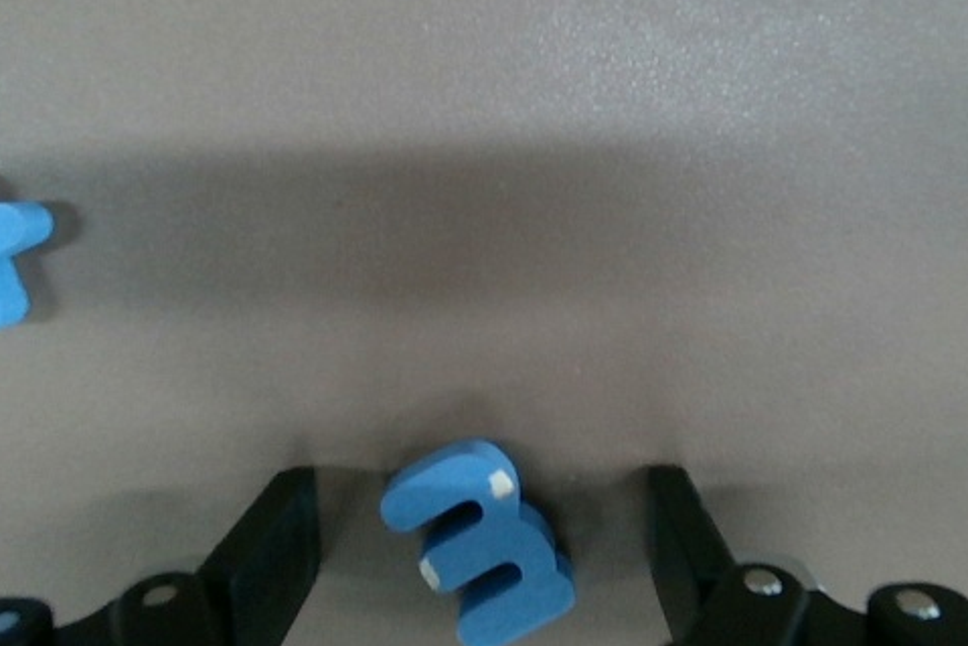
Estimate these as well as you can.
### i need the depth for the blue letter
Options: 143 mm | 229 mm
143 mm

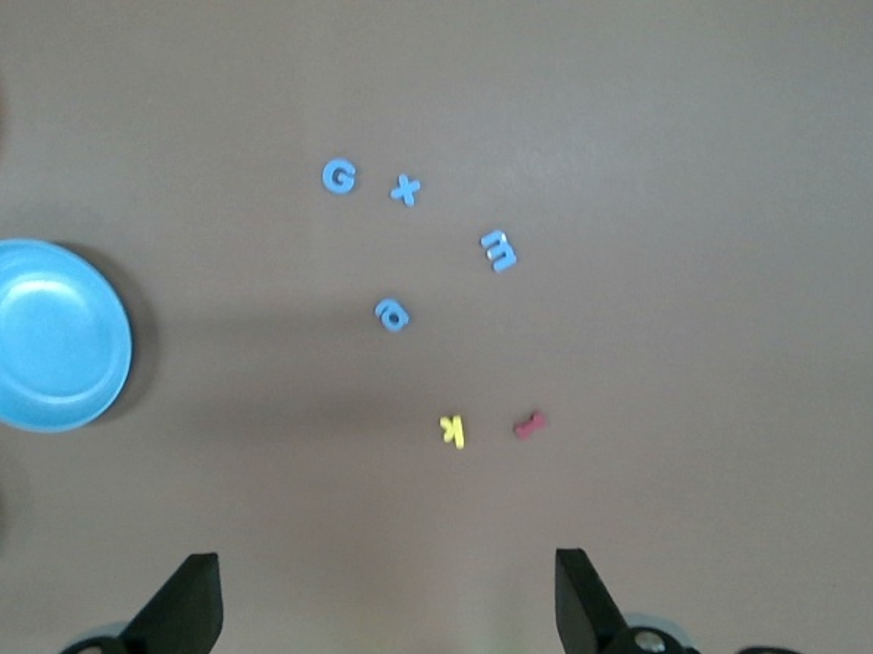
### i need the depth for the blue letters located at (x=392, y=313)
Options: 1038 mm | 583 mm | 183 mm | 327 mm
583 mm

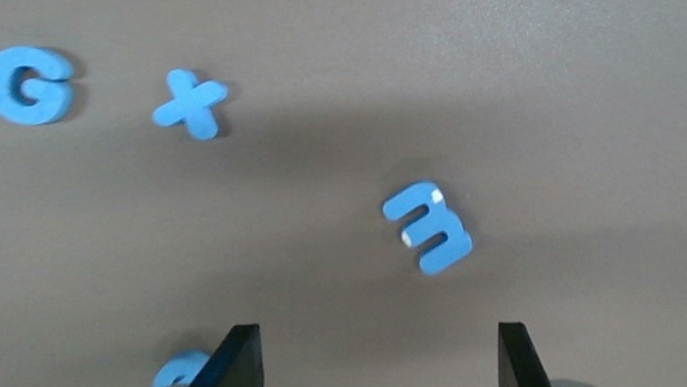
### i need the depth for the blue E-shaped letter
Options: 225 mm | 158 mm
225 mm

